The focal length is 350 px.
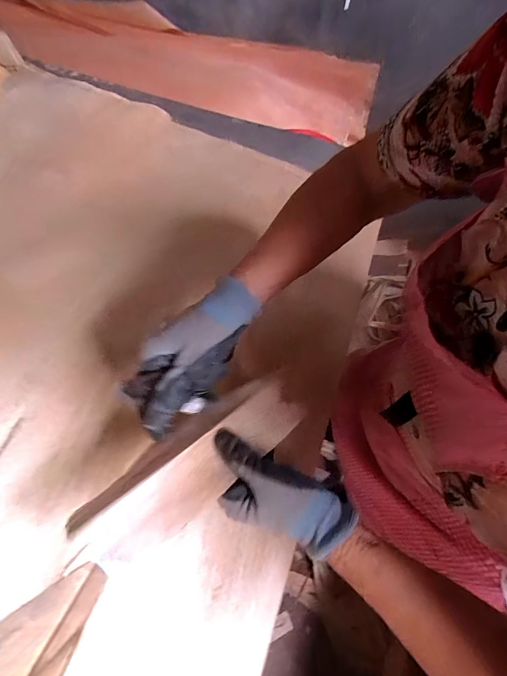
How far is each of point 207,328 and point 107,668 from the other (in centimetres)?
31.6

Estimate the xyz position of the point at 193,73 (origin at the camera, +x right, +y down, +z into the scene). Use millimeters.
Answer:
(-208, -919, 1221)

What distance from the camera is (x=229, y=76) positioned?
1.205 meters

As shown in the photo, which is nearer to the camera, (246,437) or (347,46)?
(246,437)

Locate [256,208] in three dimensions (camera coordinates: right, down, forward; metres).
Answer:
(0.005, -0.241, 0.652)

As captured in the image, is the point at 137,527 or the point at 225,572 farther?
the point at 225,572

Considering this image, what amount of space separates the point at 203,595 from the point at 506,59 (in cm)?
49.2

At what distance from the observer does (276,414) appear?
0.373 meters

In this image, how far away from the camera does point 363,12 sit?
1.044 meters

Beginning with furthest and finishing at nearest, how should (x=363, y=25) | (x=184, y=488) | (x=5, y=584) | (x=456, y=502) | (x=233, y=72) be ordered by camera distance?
1. (x=233, y=72)
2. (x=363, y=25)
3. (x=5, y=584)
4. (x=184, y=488)
5. (x=456, y=502)

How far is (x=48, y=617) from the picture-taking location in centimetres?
32.1

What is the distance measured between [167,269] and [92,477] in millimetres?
318

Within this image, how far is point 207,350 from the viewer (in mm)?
302

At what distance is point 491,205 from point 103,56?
4.730ft

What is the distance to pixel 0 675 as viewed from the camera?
29.8 cm

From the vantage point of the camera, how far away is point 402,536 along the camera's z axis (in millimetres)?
490

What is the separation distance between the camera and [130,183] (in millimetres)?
641

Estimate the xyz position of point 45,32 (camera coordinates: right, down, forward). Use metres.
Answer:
(-0.693, -1.018, 1.171)

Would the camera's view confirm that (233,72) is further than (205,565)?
Yes

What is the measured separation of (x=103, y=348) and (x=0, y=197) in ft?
1.175

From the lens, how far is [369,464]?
1.727 feet

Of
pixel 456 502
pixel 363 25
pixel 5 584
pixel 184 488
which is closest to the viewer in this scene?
pixel 456 502

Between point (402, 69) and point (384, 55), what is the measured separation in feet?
0.231
